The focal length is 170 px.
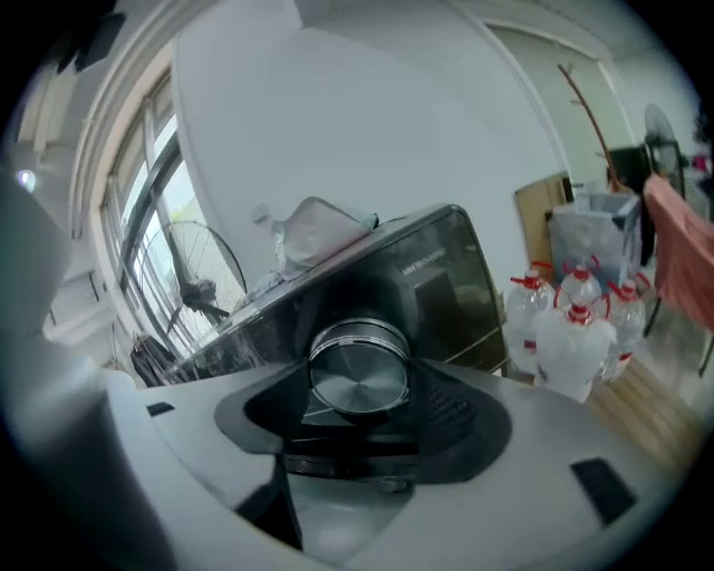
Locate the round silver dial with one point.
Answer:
(358, 375)

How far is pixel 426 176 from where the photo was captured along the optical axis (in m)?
0.871

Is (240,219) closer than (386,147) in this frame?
No

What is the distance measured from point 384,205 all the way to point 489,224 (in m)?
0.719

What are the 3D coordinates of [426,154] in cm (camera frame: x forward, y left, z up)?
(82.6, -41.1, 76.4)

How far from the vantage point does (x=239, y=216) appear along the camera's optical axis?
1002 mm

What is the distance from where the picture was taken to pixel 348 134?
81.1 centimetres

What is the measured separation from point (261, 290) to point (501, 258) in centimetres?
142.8

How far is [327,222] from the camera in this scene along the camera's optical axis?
222 millimetres

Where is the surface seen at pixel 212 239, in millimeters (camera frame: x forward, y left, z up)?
(967, 1039, 307)

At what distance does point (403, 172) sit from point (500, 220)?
737 millimetres

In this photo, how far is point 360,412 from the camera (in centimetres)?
10.5

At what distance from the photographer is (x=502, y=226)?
919 millimetres

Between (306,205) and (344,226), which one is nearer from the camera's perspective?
(306,205)

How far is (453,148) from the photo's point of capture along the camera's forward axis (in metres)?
0.796

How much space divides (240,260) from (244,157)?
731mm

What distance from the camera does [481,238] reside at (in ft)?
3.145

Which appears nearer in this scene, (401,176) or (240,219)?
(401,176)
